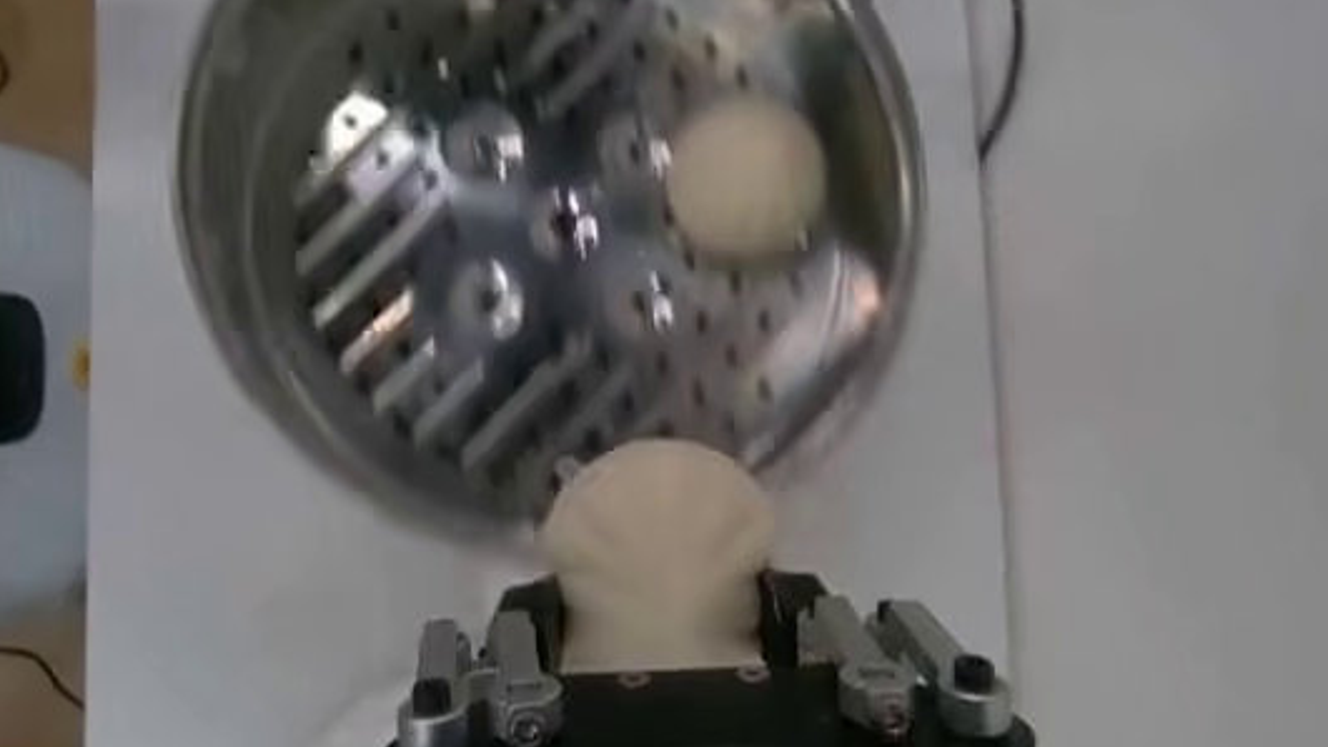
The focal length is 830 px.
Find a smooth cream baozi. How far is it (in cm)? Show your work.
Position in the image: (660, 532)
Edges: (548, 561), (773, 551)
Apparent size = √((773 - 548)² + (561 - 551)²) = 225 px
Actual size ≈ 6.6 cm
Distance from the camera = focal length · actual size / apparent size = 830 · 6.6 / 225 = 24.3 cm
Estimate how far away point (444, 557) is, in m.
0.520
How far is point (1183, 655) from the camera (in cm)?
60.1
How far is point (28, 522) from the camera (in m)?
0.917
